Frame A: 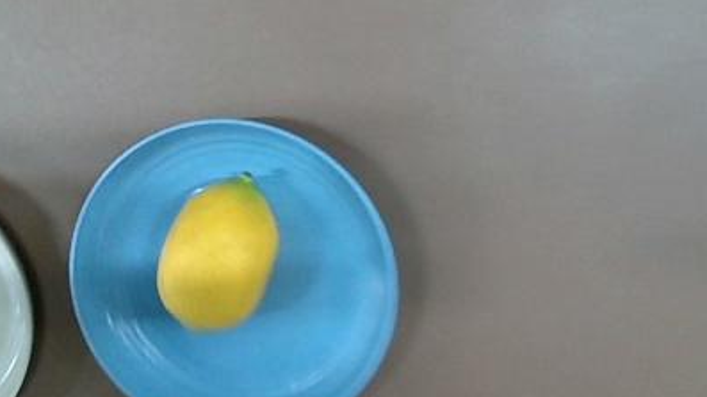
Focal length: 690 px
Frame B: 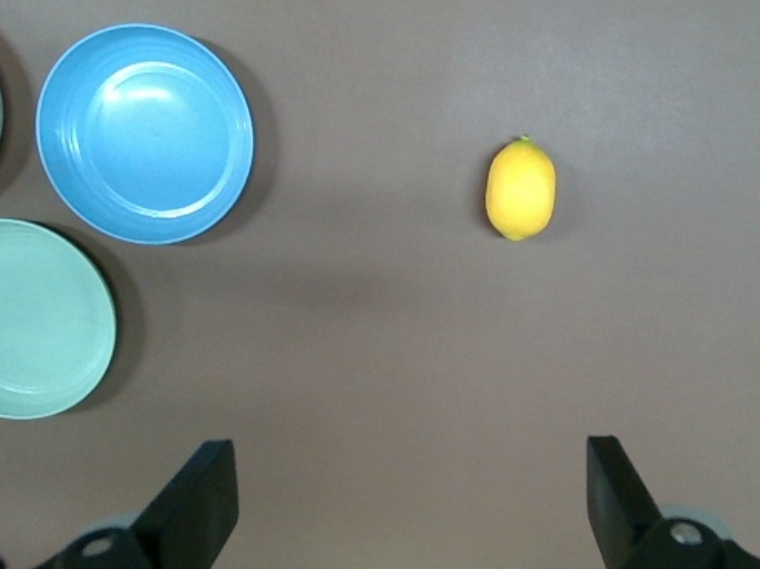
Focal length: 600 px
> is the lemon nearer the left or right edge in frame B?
right
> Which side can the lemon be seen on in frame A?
left
